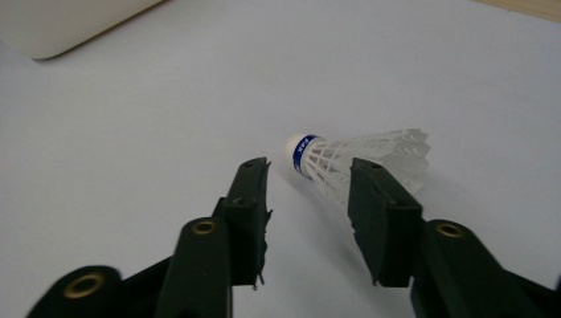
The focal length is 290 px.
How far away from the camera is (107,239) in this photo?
181mm

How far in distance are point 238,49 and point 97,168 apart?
0.16 m

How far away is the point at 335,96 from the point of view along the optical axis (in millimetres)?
227

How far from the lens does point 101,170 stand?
8.40 inches

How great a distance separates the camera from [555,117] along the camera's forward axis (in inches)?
7.60

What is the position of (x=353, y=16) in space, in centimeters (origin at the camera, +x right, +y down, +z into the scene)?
(7.4, -14.2, 28.6)

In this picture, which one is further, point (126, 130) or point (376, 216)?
point (126, 130)

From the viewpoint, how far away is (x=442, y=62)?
235mm

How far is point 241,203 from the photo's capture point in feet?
0.25

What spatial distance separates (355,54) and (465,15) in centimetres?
11.6

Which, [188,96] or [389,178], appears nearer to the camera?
[389,178]

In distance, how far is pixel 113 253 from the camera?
0.17 meters

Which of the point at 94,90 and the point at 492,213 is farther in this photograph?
the point at 94,90

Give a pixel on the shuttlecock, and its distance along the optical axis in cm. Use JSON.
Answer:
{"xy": [368, 149], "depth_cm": 11.5}

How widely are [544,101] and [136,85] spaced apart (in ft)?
1.07

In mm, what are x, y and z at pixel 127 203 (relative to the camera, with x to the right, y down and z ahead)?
(-103, 30, 194)

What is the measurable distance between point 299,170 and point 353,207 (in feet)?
0.26

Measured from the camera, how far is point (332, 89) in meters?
0.23
